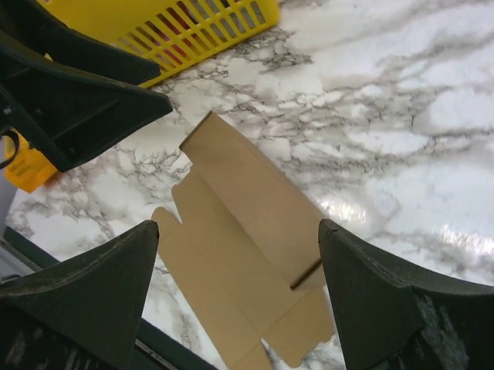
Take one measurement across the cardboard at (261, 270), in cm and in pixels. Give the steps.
Actual span ≈ 24.2 cm
Edge pixels: (183, 142), (310, 349)
Apparent span = sqrt((310 - 183)^2 + (349 - 142)^2) = 243 px
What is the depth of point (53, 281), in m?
0.076
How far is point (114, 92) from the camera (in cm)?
19.7
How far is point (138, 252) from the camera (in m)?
0.122
